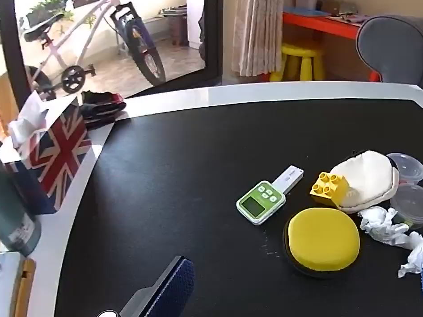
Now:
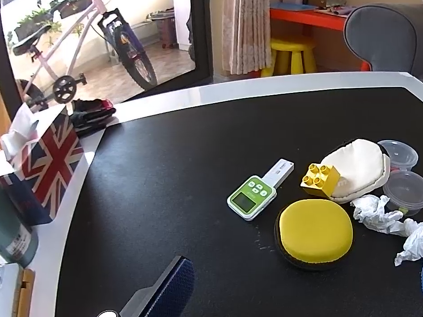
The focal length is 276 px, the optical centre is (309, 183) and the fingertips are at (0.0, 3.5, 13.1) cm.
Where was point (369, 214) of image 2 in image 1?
[376, 226]
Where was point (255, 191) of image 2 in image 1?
[265, 196]
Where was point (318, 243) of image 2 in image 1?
[325, 252]
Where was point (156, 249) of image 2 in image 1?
[163, 248]
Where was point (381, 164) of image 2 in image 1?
[390, 177]
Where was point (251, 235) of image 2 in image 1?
[259, 240]
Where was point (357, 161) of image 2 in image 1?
[367, 172]
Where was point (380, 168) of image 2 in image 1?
[389, 180]
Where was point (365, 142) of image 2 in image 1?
[375, 154]
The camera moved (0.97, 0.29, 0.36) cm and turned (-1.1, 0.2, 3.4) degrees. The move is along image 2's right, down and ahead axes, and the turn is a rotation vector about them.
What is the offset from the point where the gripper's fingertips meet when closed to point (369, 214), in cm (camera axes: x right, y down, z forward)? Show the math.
In image 1: (376, 226)
Lens distortion: small
With the camera's turn undone = (376, 226) rotated by (1.1, -0.2, -3.4) degrees = (377, 217)
Shift in x = 377 − 369 = 8 px, too small to triangulate
Depth by eye ≈ 26.3 cm
Right of the camera ≈ 5.9 cm
Down from the camera ≈ 3.0 cm
From the fingertips = (right, down, depth) − fingertips = (5.9, 3.0, 26.3) − (0.0, 3.5, 13.1) = (5.9, -0.5, 13.2) cm
Between the fingers? no
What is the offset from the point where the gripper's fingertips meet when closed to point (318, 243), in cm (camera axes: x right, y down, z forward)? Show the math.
In image 1: (325, 252)
Lens distortion: too large to triangulate
Depth by eye ≈ 24.0 cm
Right of the camera = (x − centre x) × depth / focal length = (318 − 309) × 24.0 / 276 = 0.8 cm
Down from the camera = (y − centre y) × depth / focal length = (243 − 183) × 24.0 / 276 = 5.2 cm
From the fingertips = (right, down, depth) − fingertips = (0.8, 5.2, 24.0) − (0.0, 3.5, 13.1) = (0.8, 1.7, 10.9) cm
Between the fingers? no
